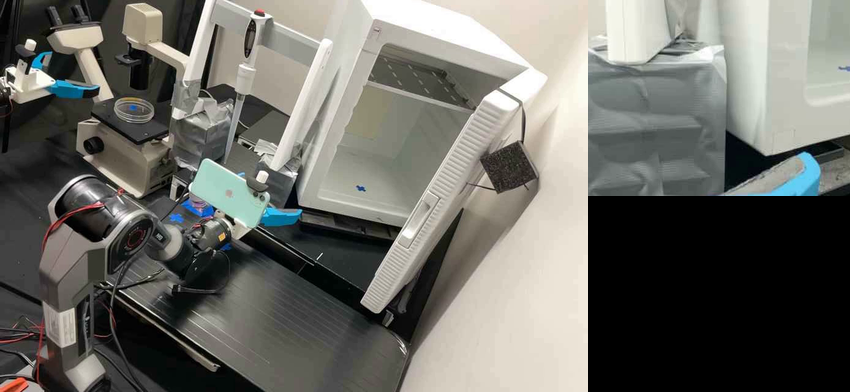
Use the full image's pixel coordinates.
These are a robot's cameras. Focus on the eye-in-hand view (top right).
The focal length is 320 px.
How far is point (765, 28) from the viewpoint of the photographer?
0.666 feet

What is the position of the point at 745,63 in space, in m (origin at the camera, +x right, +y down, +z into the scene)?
(0.018, -0.025, 0.228)

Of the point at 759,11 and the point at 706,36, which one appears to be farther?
the point at 706,36

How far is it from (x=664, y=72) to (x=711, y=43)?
0.307 ft

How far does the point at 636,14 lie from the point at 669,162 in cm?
9.1

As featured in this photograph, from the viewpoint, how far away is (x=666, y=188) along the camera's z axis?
0.714ft

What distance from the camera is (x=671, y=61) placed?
195mm

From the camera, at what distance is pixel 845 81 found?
0.964 ft

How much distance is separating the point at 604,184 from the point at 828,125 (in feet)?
0.529

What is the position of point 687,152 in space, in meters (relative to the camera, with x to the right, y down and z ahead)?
(-0.020, 0.036, 0.212)

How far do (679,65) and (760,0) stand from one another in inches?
2.55

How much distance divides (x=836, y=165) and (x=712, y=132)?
0.105 m

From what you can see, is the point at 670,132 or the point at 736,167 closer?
the point at 670,132

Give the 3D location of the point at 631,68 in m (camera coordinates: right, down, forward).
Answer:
(-0.048, -0.016, 0.193)

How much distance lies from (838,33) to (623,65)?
0.446 meters

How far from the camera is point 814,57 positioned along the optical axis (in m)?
0.420

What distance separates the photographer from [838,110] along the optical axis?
244mm

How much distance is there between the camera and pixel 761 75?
0.697ft

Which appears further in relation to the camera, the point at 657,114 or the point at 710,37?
the point at 710,37

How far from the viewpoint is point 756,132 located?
226mm

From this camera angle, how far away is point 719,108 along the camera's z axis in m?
0.205
